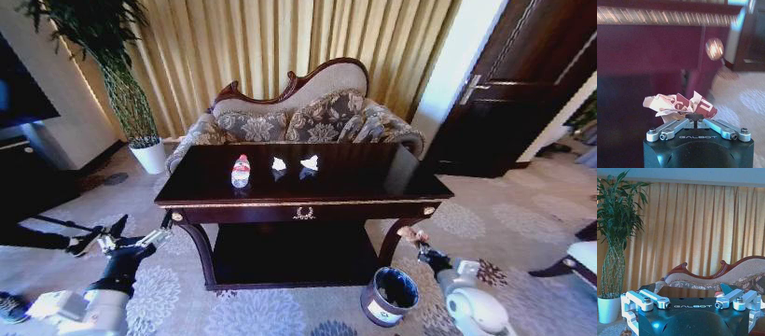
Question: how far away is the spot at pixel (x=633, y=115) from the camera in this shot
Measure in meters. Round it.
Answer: 0.9 m

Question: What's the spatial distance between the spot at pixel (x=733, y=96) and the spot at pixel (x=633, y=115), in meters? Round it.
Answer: 1.0 m

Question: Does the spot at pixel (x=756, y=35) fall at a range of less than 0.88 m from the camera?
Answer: no

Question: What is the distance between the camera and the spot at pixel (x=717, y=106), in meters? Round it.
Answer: 1.2 m

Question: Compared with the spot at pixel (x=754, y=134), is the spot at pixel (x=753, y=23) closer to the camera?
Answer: no

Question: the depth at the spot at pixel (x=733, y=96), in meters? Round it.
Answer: 1.4 m

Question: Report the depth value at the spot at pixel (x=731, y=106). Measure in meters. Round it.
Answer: 1.2 m

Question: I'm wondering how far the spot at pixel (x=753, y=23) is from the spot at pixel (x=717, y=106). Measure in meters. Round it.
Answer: 1.2 m

